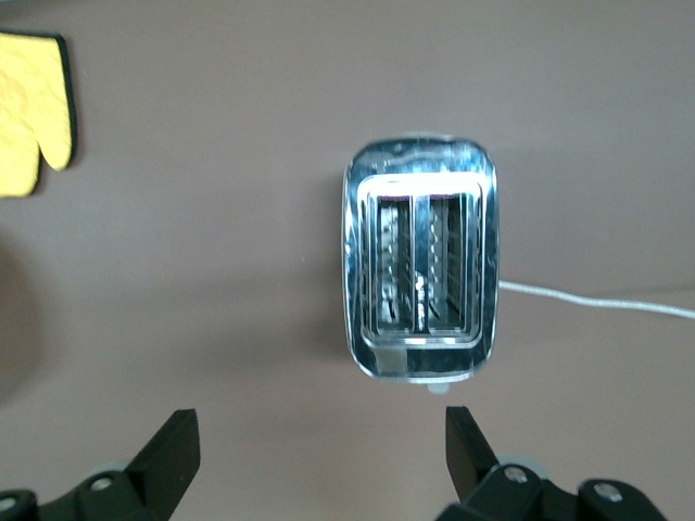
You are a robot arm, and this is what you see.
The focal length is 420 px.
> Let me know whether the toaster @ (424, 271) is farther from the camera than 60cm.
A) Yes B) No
B
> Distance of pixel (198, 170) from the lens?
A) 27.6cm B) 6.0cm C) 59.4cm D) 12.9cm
C
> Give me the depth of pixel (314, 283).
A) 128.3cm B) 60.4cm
B
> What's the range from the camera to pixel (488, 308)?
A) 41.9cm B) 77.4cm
A
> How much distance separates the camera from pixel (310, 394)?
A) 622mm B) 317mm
A
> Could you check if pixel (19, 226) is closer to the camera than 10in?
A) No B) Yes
A
